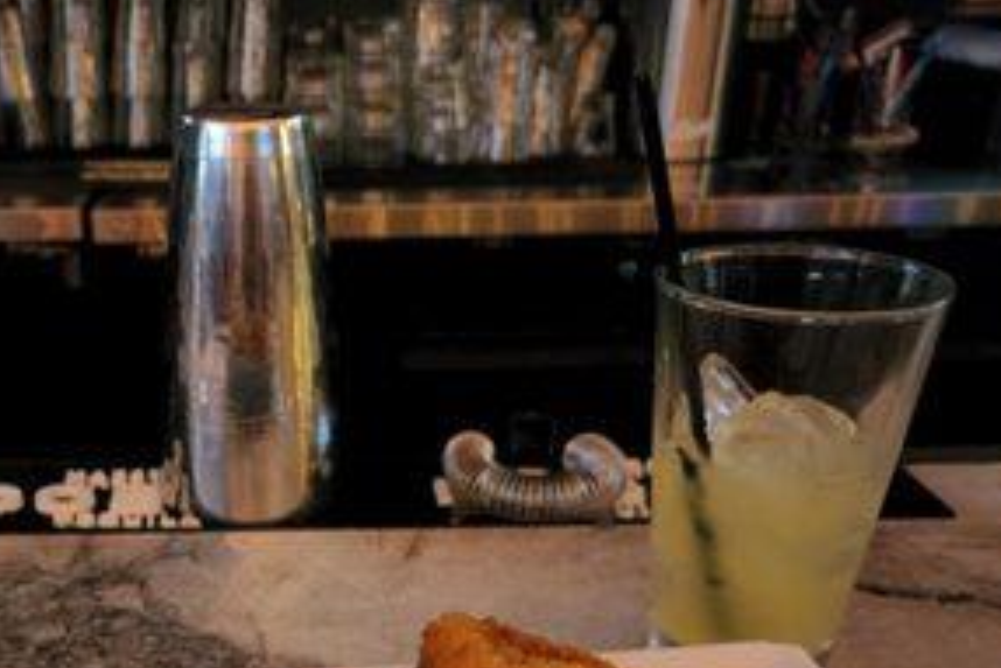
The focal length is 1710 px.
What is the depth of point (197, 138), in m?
0.703
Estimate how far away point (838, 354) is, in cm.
53.0
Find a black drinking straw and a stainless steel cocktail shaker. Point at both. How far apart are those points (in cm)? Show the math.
Black drinking straw: pixel (684, 351), depth: about 55.9 cm
Stainless steel cocktail shaker: pixel (250, 316), depth: about 71.3 cm
Offset across the image: about 14.6 cm
Depth offset = 71.3 - 55.9 = 15.4 cm
Total distance = sqrt(offset across the image^2 + depth offset^2) = sqrt(14.6^2 + 15.4^2) = 21.2 cm
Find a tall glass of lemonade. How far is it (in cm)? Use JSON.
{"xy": [778, 431], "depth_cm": 55.1}
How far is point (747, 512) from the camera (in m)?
0.557
